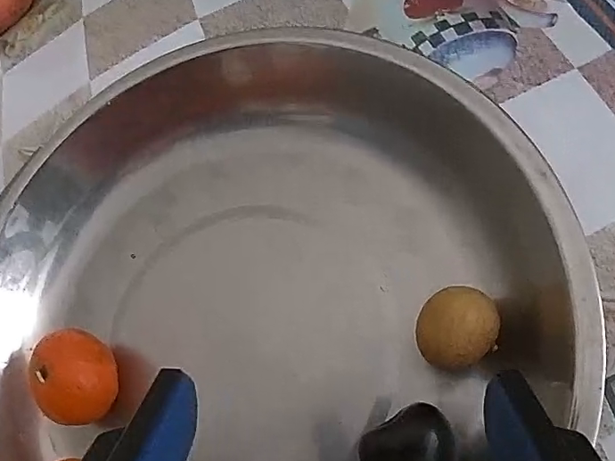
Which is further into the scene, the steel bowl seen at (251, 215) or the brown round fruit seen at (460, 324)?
the steel bowl
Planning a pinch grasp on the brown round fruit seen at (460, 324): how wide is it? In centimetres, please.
2.4 centimetres
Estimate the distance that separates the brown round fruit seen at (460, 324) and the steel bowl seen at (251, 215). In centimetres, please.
9.4 centimetres
